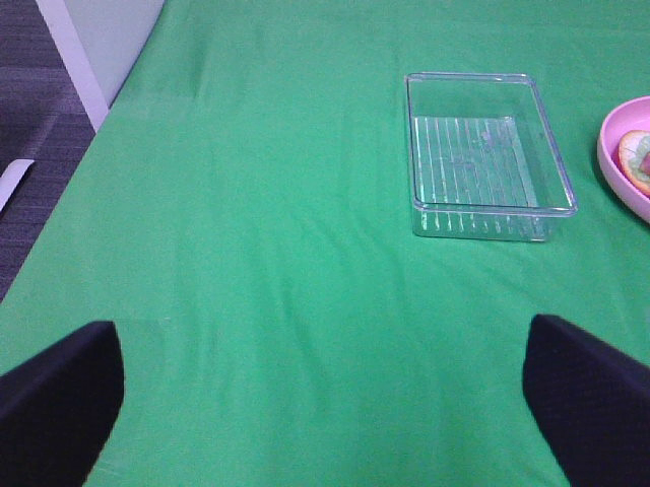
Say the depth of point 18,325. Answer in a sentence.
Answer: Point 18,325 appears at a camera distance of 39.8 cm.
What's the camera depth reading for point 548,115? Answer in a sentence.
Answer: Point 548,115 lies at roughly 56.7 cm from the camera.
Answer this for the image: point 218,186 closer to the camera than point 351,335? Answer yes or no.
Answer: No
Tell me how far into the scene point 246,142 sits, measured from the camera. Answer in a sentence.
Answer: As far as I can tell, point 246,142 is 53.8 cm from the camera.
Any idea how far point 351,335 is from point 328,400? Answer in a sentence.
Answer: In the real scene, point 351,335 and point 328,400 are separated by 5.4 cm, point to point.
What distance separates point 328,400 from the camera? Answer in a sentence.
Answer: The photo places point 328,400 at a depth of 36.0 cm.
